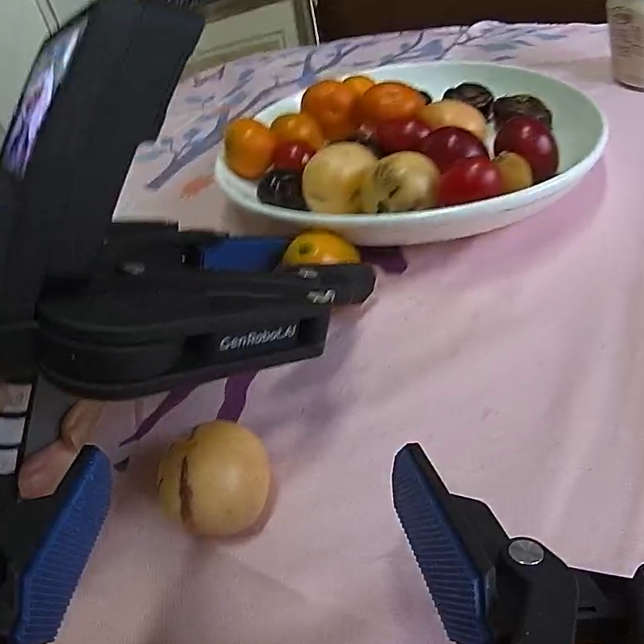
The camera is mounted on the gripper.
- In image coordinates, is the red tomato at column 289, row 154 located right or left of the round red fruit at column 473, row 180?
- Left
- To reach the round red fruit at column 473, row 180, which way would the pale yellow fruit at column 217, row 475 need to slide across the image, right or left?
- Right
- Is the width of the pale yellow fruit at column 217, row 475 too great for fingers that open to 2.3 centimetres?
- Yes
